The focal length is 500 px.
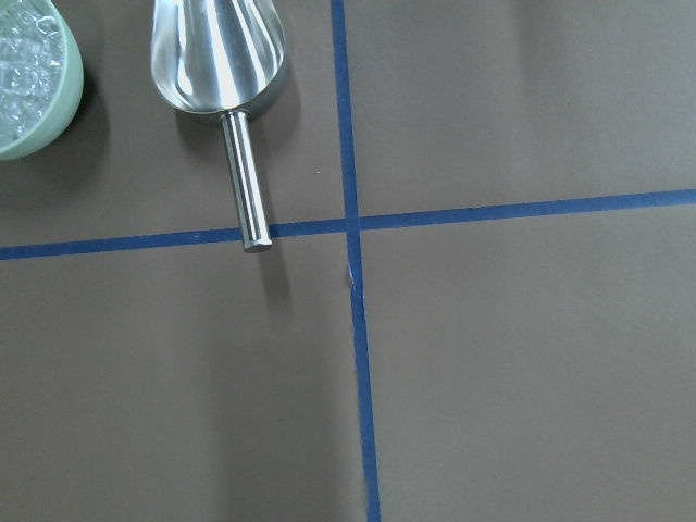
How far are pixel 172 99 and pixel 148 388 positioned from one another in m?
0.21

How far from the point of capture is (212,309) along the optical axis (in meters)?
0.38

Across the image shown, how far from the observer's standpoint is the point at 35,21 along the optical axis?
1.189 feet

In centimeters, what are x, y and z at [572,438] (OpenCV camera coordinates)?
(15.5, 12.5, 34.9)

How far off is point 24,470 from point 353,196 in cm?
32.5

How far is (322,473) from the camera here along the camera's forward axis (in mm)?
361

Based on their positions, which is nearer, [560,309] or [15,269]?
[560,309]

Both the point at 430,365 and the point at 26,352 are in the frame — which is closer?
the point at 430,365

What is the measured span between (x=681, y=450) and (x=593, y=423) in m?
0.06

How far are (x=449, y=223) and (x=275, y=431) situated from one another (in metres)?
0.20

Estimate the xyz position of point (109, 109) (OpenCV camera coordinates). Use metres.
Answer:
(-0.188, -0.118, 0.393)

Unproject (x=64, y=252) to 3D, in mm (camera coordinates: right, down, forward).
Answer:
(-220, -5, 388)

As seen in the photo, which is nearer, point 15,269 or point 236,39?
point 236,39

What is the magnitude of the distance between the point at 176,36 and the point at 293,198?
0.14 metres

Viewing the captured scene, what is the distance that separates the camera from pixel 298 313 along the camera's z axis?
0.37 meters

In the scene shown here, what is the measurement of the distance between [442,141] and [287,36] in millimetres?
144

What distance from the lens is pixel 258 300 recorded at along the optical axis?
374 mm

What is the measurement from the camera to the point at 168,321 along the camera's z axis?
378 mm

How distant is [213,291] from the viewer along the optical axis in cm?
37.7

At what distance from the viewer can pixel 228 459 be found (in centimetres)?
36.7

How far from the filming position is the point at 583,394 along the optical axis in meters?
0.35
